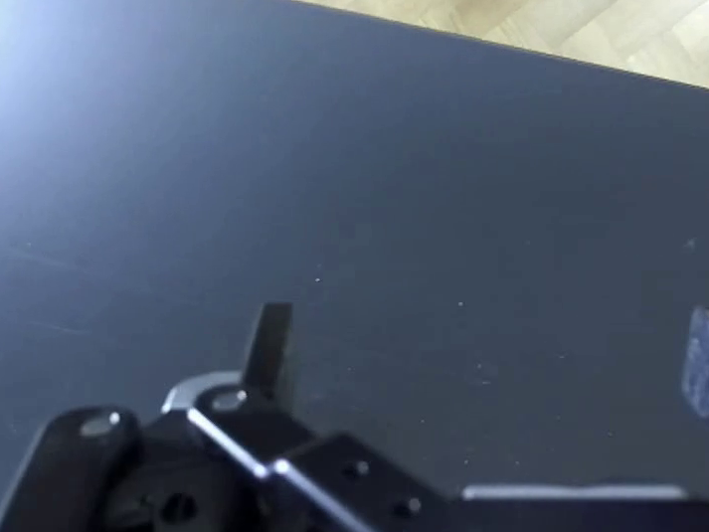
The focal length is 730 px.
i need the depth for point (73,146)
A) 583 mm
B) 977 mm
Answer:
A
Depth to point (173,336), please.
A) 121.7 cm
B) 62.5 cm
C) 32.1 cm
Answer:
B
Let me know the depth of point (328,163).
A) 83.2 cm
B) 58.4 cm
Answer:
B
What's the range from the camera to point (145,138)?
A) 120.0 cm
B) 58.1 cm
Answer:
B
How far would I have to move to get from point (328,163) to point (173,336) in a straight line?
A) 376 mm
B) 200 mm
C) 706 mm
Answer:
B
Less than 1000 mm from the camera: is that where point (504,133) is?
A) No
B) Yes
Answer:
B
